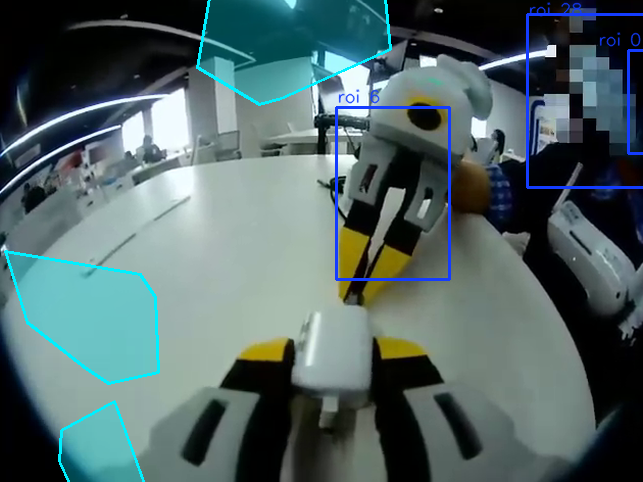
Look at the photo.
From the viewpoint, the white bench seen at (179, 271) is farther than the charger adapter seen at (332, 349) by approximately 104 millimeters.
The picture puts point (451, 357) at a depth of 102 millimeters.
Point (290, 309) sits 150 millimeters from the camera.
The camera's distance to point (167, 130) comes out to 3919 millimeters.
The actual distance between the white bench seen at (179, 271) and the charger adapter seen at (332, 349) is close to 184 millimeters.
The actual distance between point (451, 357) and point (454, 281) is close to 77 millimeters.
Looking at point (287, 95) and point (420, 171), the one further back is point (287, 95).
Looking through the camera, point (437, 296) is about 149 millimeters away.
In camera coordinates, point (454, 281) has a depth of 161 millimeters.
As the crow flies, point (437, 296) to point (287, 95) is 5202 millimeters.
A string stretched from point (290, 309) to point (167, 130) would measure 6192 millimeters.
